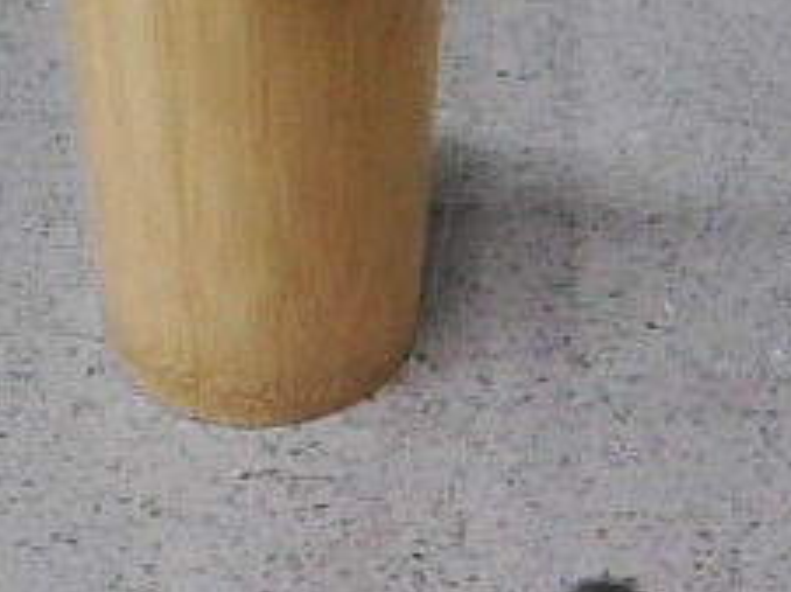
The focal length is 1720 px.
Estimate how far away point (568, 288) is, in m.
0.461
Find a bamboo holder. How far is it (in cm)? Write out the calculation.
Position in the image: (253, 68)
Opposite edges: (78, 98), (432, 98)
Apparent span = 432 - 78 = 354 px
True span ~ 7.5 cm
Distance = focal length * true span / apparent span = 1720 * 7.5 / 354 = 36.4 cm
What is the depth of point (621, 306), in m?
0.457
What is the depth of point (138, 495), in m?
0.393
